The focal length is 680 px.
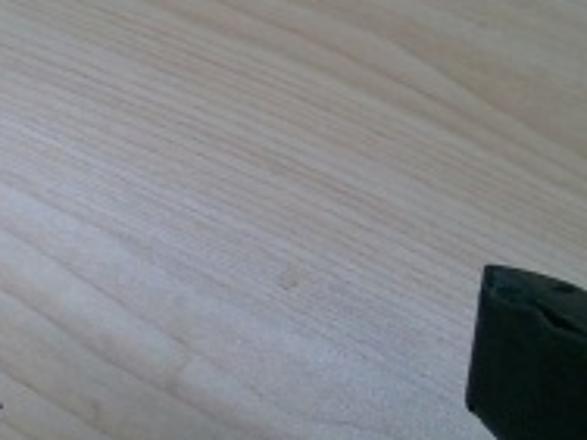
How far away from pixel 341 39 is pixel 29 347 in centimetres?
12.5

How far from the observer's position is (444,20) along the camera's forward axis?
215 mm

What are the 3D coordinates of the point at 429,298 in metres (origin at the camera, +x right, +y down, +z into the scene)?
(0.030, 0.018, 0.163)

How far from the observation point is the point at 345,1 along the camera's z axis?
0.706 feet

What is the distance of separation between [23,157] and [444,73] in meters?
0.119

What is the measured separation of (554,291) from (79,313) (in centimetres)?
9.9

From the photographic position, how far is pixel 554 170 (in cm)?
18.9

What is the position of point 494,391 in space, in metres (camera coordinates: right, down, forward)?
(0.026, 0.023, 0.096)

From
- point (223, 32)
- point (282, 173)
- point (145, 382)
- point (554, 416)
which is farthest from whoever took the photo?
point (223, 32)

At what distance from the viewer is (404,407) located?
0.148m

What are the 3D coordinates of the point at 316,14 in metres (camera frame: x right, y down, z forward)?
(0.006, -0.061, 0.211)

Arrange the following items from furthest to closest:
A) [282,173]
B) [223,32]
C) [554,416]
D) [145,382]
[223,32]
[282,173]
[145,382]
[554,416]

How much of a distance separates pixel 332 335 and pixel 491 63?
9.9 centimetres

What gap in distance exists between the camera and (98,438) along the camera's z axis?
0.134 m

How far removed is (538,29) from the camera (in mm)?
217

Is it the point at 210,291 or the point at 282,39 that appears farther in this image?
the point at 282,39

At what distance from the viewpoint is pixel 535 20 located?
0.220 m

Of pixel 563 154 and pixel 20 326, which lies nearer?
pixel 20 326

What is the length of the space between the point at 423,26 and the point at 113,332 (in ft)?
0.428

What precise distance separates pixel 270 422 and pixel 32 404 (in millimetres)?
50

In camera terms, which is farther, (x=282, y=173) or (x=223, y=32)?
(x=223, y=32)

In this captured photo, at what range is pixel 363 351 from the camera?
6.04 inches

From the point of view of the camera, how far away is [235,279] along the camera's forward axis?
0.520 feet
